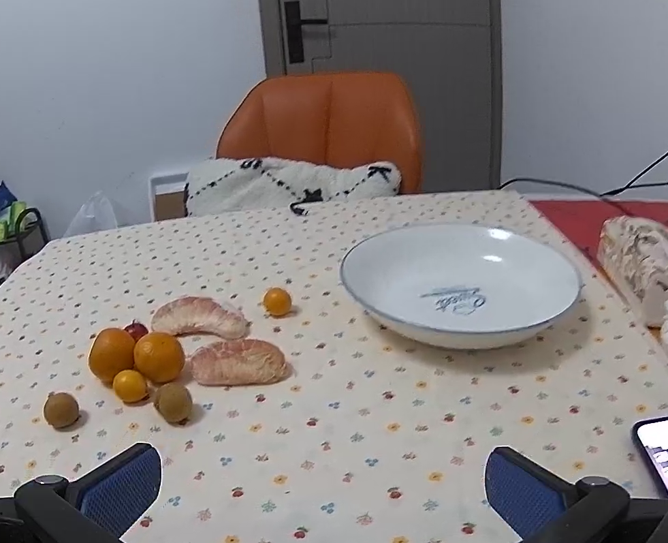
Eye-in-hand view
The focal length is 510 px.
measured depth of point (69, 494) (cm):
8.3
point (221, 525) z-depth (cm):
25.0
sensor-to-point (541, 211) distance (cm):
66.7
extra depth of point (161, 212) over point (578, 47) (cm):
61.5
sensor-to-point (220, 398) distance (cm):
35.2
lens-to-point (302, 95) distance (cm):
115.7
